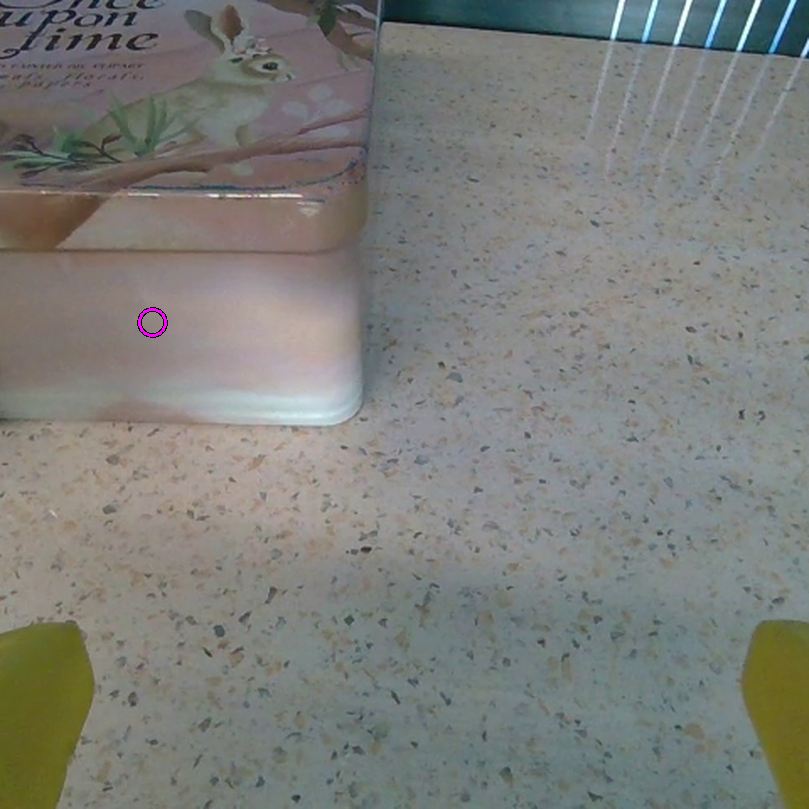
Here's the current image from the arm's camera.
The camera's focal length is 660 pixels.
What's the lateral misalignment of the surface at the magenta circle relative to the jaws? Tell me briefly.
About 0.068m to the left, I think.

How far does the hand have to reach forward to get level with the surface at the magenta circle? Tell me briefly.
0.096m or so.

